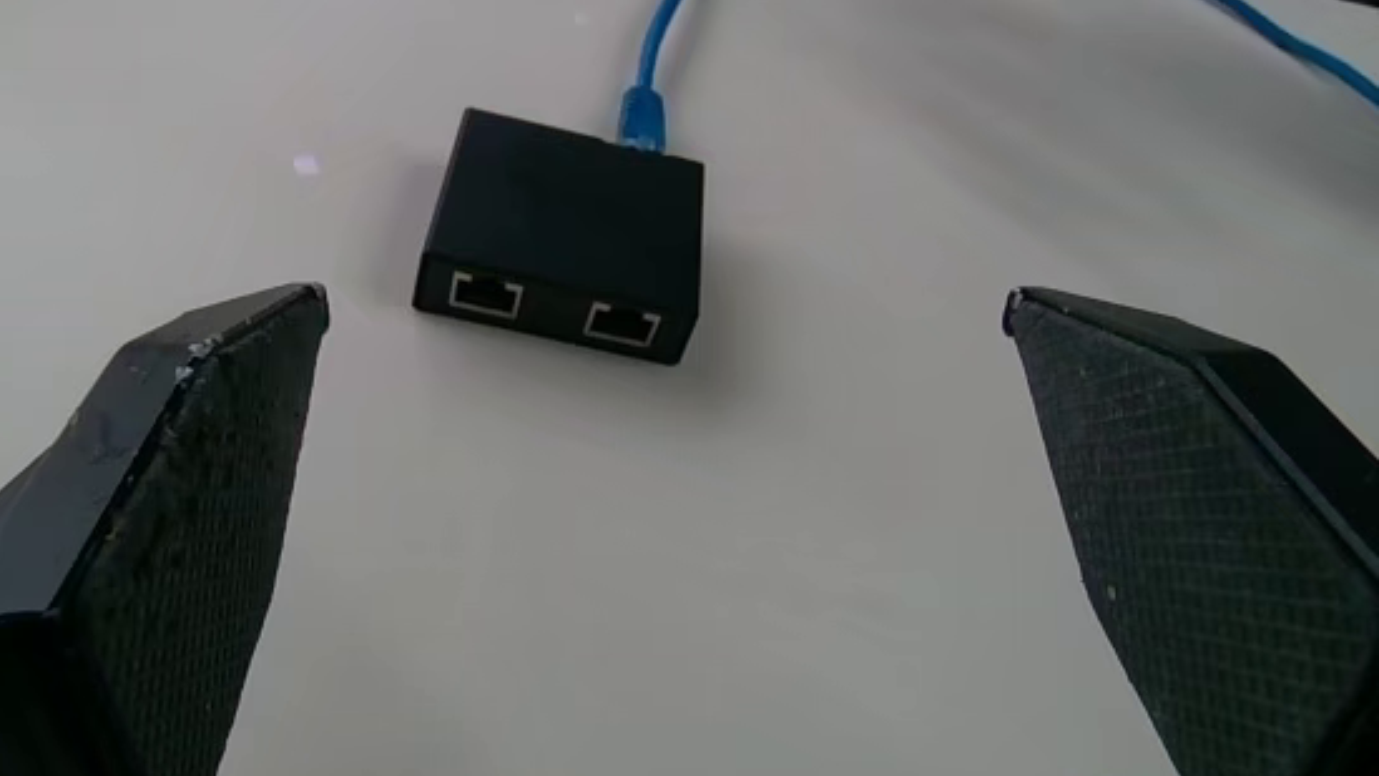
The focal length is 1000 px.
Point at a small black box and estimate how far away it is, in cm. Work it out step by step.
Position in the image: (566, 234)
Edge pixels: (439, 207), (698, 269)
Span in pixels = √((698 - 439)² + (269 - 207)²) = 266 px
True span ≈ 5.1 cm
Distance from the camera = focal length · true span / span in pixels = 1000 · 5.1 / 266 = 19.2 cm
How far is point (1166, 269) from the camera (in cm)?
24.6
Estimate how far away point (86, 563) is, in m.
0.058
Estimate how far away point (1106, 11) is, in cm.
32.7
